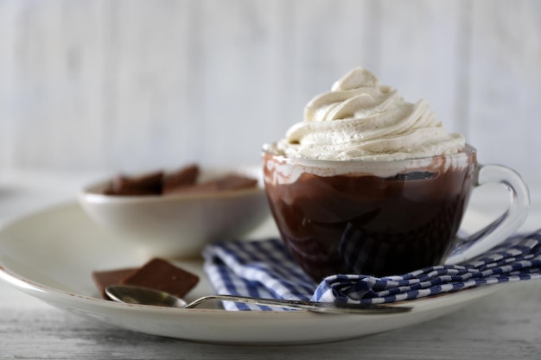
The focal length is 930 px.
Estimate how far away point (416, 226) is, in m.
0.413
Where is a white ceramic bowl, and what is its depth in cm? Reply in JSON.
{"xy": [180, 216], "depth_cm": 50.8}
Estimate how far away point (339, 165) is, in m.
0.398
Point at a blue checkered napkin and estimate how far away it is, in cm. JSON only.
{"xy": [256, 272], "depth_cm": 44.9}
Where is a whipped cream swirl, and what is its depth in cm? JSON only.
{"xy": [367, 124], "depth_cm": 40.9}
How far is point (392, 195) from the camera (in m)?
0.400
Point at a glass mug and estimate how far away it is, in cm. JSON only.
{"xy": [385, 211], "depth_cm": 40.5}
